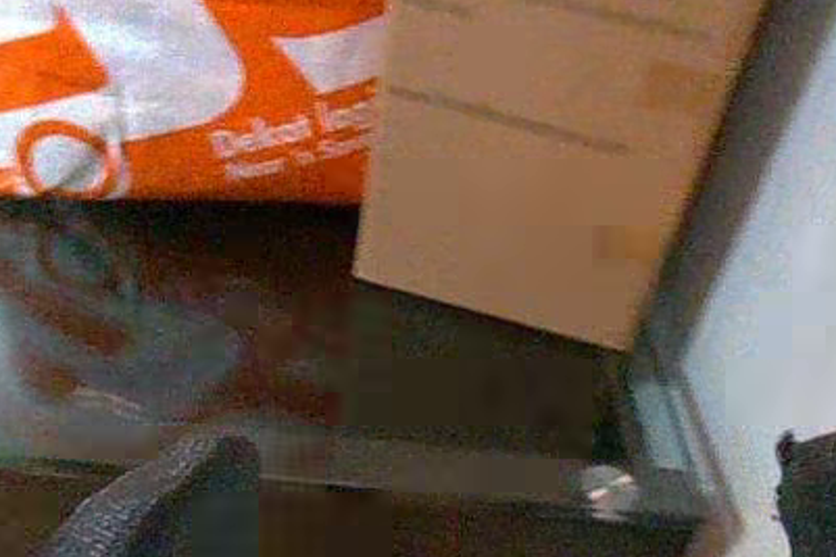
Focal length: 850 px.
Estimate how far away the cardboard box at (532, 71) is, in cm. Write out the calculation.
True size ≈ 16.8 cm
Edges: (391, 33), (717, 122)
Apparent size = √((717 − 391)² + (122 − 33)²) = 338 px
Distance = focal length × true size / apparent size = 850 × 16.8 / 338 = 42.2 cm
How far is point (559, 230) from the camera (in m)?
0.464
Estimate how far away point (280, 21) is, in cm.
45.4
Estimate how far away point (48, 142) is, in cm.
49.2
